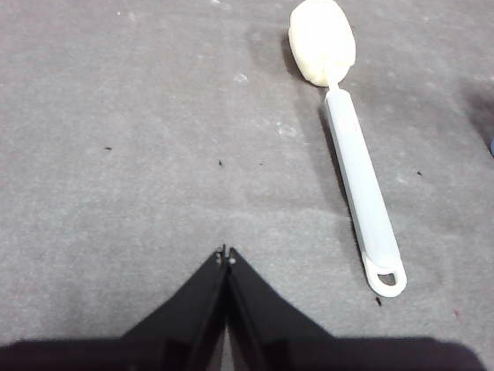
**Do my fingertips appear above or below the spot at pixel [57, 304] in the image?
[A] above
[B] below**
A

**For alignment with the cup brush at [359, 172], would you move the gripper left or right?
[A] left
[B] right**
B

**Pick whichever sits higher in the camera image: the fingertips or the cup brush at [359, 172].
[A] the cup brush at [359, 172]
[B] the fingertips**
A

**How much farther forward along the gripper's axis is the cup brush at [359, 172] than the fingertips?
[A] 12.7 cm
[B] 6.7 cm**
A

